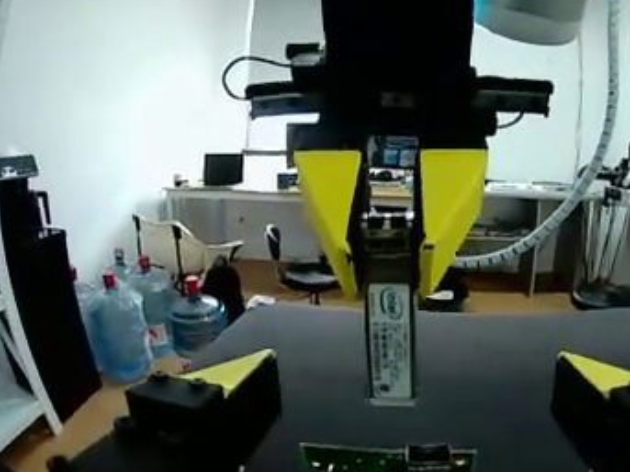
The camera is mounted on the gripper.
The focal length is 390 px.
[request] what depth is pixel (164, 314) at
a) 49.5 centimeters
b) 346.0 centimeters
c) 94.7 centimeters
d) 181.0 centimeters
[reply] d
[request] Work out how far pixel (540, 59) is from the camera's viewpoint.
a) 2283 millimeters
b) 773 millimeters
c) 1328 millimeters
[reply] a
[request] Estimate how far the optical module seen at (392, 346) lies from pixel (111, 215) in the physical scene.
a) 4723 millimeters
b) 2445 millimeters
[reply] b
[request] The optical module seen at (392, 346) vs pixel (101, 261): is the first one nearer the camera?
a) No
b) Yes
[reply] b
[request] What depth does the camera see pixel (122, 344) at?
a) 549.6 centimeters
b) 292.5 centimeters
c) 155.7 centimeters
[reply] c
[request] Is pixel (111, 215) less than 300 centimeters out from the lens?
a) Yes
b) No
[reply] a
